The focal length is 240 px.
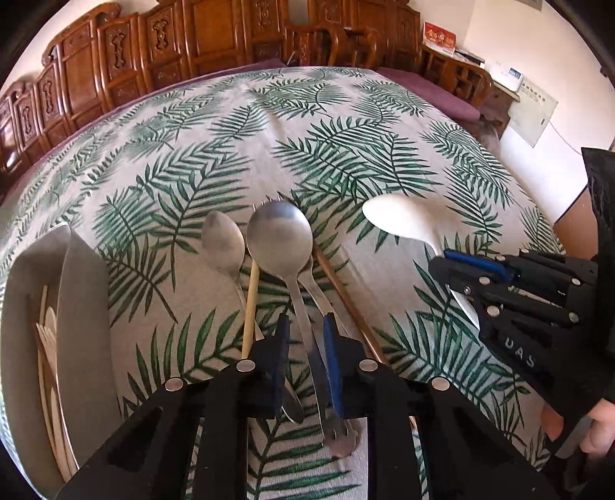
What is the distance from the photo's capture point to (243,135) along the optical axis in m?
0.237

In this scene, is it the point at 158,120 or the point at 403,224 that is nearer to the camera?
the point at 403,224

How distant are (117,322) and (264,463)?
134mm

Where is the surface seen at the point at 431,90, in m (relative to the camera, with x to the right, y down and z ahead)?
(0.539, -0.742, 0.717)

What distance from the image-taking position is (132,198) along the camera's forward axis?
7.12 inches

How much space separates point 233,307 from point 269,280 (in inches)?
1.13

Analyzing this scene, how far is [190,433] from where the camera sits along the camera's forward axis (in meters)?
0.054

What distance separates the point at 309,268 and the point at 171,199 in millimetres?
141

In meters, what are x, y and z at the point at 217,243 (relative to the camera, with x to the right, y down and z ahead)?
(-0.061, -0.012, 0.153)

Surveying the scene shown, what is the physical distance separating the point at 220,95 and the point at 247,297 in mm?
372

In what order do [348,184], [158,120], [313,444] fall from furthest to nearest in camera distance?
[158,120] > [348,184] > [313,444]

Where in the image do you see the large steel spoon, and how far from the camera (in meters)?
(280, 240), 0.147 meters

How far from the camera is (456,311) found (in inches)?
5.65

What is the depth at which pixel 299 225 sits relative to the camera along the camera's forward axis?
0.150 m

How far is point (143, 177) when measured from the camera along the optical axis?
199 mm

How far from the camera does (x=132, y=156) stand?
0.223 metres

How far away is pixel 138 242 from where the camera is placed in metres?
0.158

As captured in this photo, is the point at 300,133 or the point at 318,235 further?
the point at 300,133
